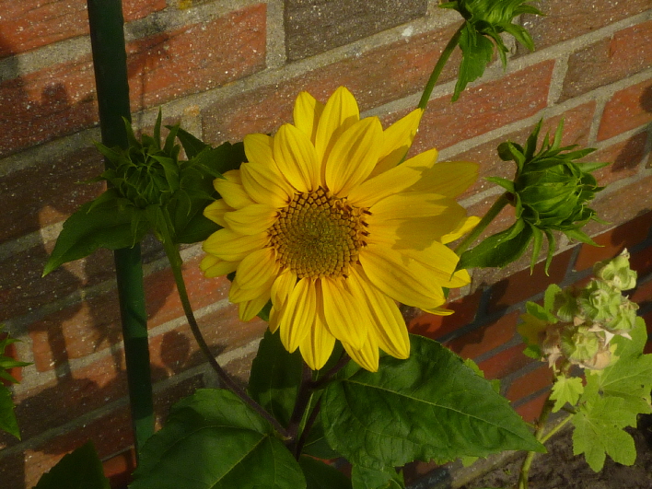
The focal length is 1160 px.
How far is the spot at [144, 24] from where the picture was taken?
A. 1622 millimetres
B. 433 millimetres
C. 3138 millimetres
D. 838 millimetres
D
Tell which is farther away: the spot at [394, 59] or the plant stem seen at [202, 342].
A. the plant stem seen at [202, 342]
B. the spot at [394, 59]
B
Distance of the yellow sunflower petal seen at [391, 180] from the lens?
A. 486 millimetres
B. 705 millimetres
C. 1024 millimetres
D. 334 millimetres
B
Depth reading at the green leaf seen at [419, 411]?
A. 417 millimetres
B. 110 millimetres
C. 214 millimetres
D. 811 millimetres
D
